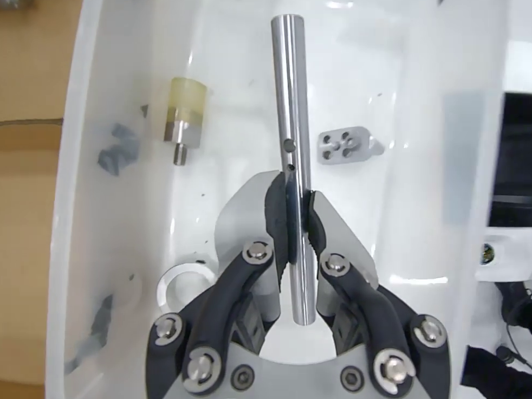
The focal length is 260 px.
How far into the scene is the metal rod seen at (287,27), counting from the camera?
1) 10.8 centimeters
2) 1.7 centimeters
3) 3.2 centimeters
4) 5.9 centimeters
1
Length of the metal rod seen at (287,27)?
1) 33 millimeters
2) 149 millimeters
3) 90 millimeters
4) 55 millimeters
2
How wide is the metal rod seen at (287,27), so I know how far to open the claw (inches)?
0.5 inches.
